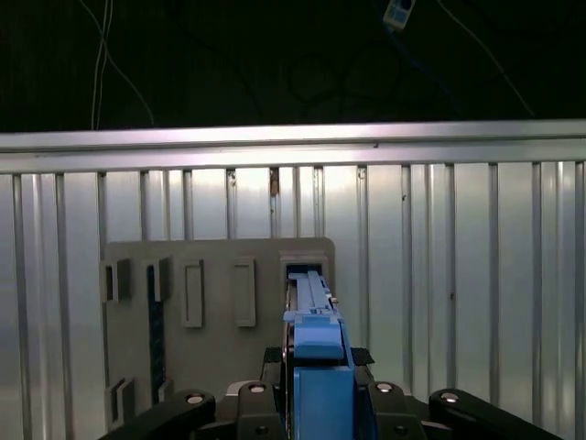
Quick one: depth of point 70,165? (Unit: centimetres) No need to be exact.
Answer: ~33 centimetres
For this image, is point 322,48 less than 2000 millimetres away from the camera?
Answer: yes
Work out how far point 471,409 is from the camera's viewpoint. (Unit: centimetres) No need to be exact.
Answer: ~10 centimetres
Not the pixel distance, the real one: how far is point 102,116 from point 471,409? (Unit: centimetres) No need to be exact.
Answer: ~134 centimetres
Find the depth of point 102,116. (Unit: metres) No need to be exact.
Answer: ~1.19 metres
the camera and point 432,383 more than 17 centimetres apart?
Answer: yes
